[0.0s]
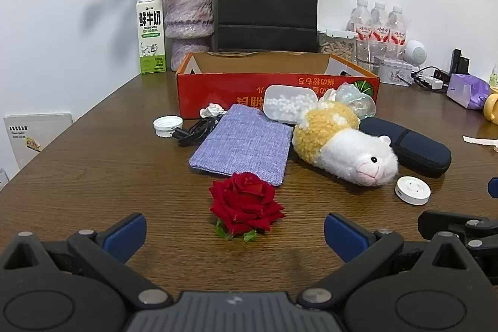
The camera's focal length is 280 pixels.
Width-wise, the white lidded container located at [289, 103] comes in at 6.1 centimetres.
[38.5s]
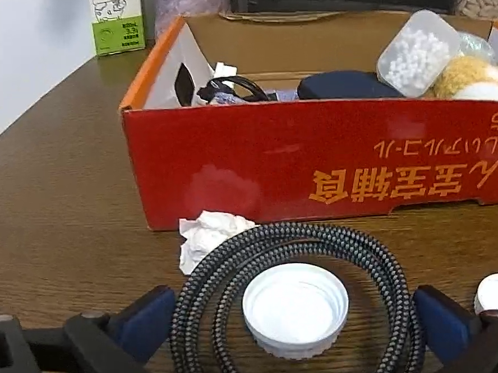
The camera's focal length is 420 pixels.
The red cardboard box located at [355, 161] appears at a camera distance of 20.2 centimetres.
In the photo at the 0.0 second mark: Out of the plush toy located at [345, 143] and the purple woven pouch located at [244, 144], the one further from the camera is the purple woven pouch.
